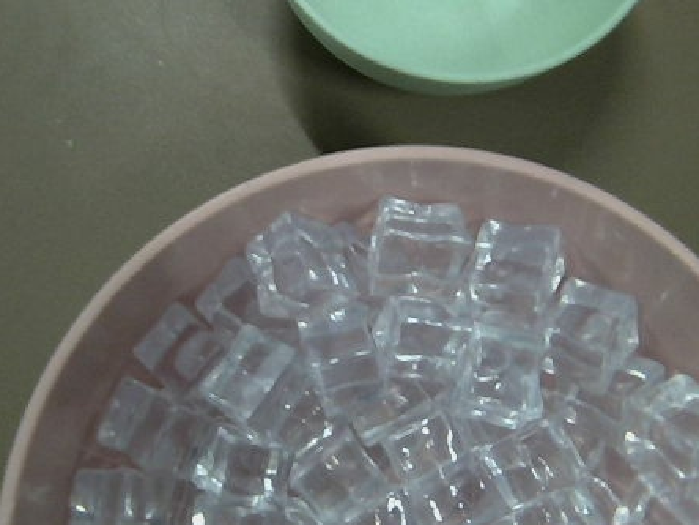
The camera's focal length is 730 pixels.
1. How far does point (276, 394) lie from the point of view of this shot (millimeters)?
Point (276, 394) sits about 236 millimeters away.
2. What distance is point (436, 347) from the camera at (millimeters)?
The depth is 238 millimeters.
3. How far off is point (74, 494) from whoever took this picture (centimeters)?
Roughly 21.8 centimeters.
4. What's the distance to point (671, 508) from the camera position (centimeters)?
Its depth is about 23.6 centimeters.
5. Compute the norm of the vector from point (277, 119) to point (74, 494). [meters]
Estimated: 0.173 meters.
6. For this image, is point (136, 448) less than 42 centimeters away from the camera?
yes
